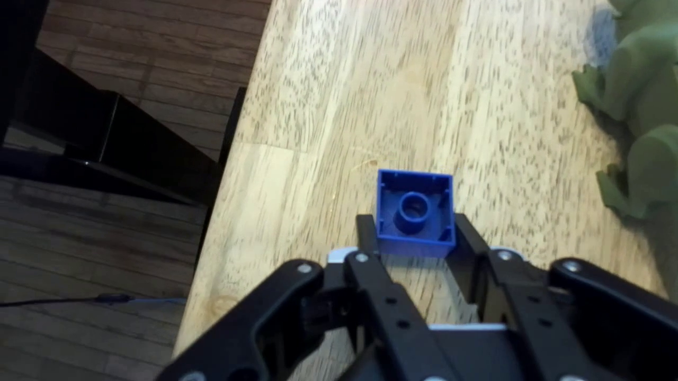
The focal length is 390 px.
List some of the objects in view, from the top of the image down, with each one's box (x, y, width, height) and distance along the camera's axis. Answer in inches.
1. green frog toy: [573, 0, 105, 219], 6.6 in
2. black metal chair: [0, 0, 228, 208], 20.4 in
3. black cable: [0, 294, 135, 13], 42.3 in

